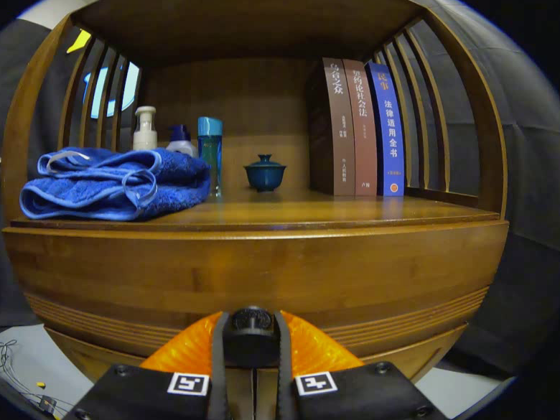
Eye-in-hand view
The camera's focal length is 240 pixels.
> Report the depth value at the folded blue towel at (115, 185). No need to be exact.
0.15 metres
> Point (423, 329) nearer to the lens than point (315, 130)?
yes
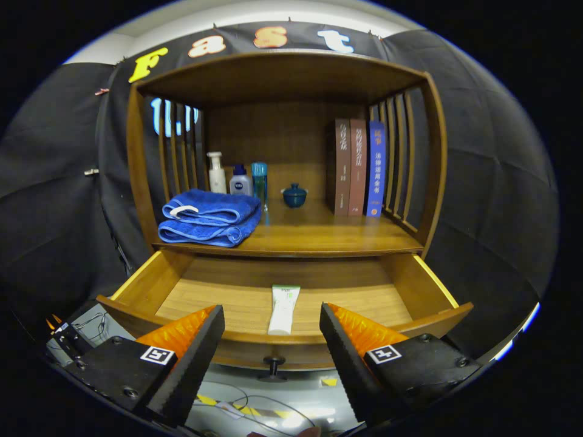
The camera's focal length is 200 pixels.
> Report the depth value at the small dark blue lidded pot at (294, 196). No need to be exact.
0.52 metres
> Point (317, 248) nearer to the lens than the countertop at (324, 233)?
yes
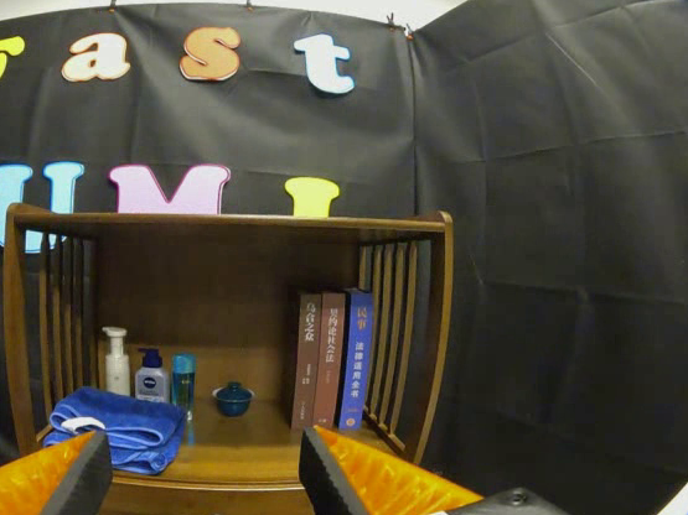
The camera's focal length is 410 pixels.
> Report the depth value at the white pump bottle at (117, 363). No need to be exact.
0.58 metres
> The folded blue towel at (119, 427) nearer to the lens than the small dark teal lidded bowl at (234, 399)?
yes
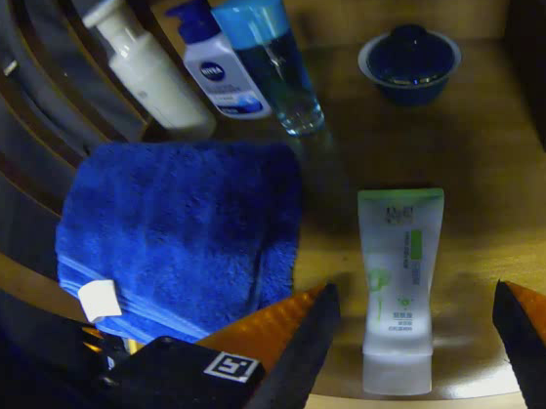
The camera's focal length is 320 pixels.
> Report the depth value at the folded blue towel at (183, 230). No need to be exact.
0.18 metres
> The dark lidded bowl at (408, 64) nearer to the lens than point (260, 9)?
no
